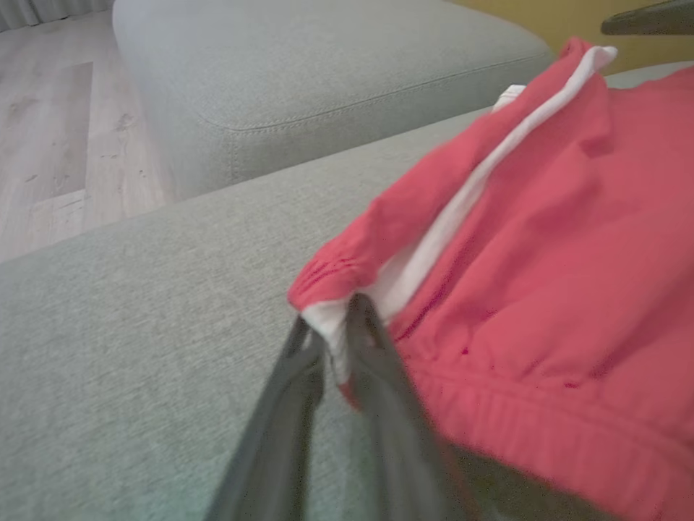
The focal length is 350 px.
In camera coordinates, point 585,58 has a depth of 20.9 cm.
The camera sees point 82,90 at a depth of 135.9 cm.
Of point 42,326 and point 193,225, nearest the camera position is point 42,326.
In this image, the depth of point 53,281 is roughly 16.4 cm.
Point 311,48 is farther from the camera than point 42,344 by 30.5 cm.
